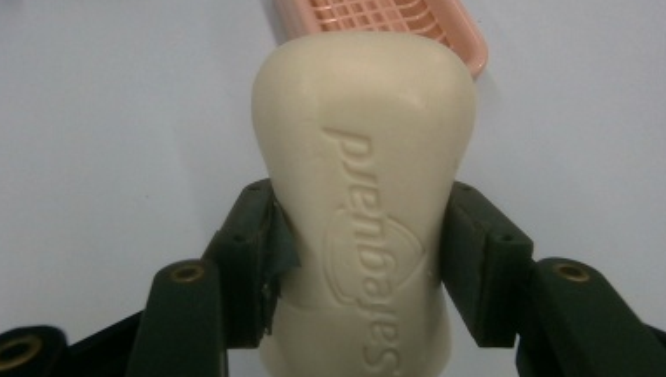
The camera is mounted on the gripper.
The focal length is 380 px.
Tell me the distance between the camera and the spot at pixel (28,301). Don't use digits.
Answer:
Fifteen centimetres
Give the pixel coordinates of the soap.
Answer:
(363,208)
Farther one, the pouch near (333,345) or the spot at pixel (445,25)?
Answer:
Not found
